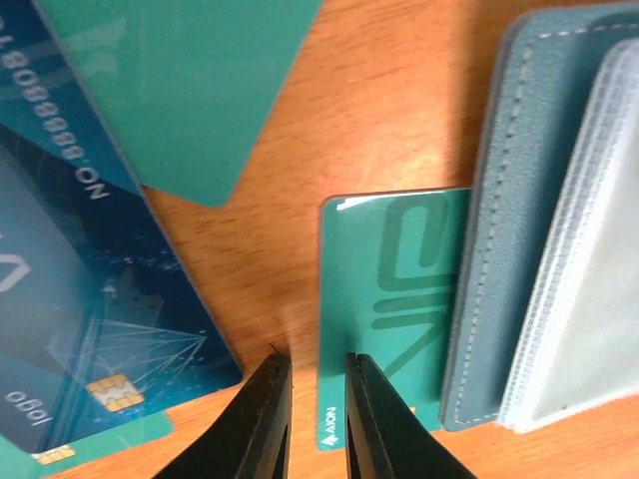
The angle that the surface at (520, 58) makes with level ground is 9°.
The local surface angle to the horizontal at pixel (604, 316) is 3°.
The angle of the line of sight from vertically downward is 34°.
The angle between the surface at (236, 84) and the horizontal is 0°.
